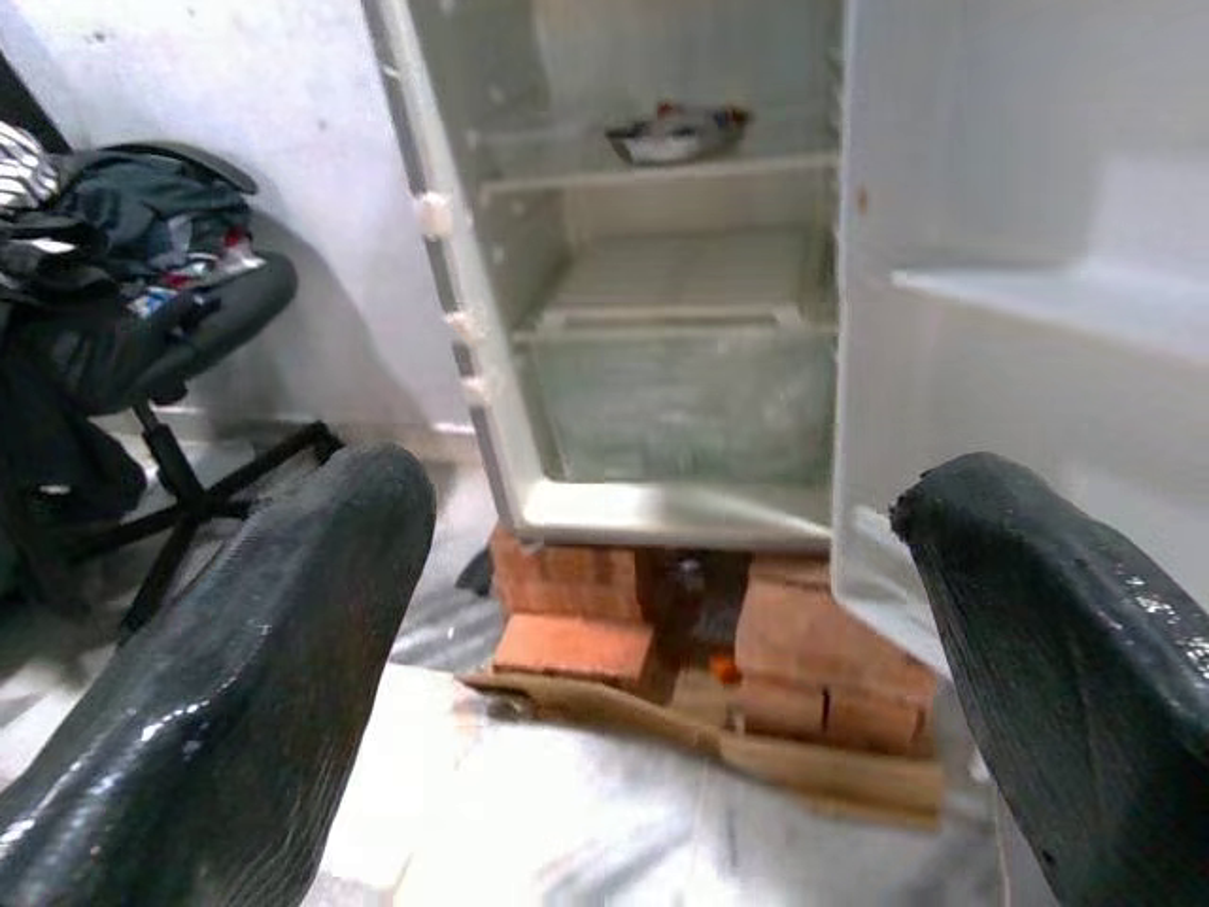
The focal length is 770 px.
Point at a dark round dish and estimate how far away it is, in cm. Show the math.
Pixel: (669, 129)
Opposite edges: (605, 134), (745, 134)
Span in pixels = 745 − 605 = 140 px
Physical span ≈ 14.4 cm
Distance from the camera = focal length × physical span ÷ span in pixels = 770 × 14.4 ÷ 140 = 79.2 cm
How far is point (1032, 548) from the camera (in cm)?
7.5
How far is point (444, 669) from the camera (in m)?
1.096
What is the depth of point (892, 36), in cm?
47.5
